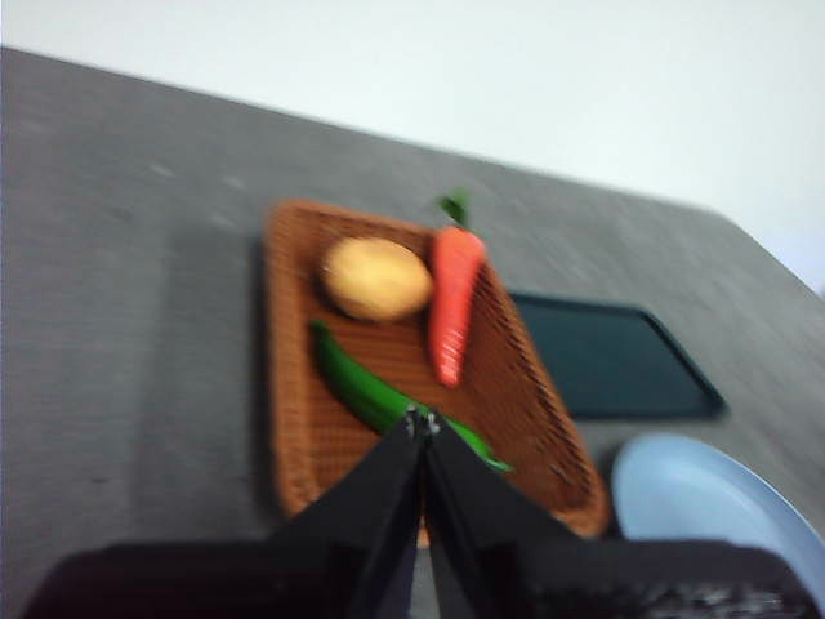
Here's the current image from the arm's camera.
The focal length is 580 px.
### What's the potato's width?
0.063 m

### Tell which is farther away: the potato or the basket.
the potato

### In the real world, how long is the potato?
0.089 m

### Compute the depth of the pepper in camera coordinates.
0.375 m

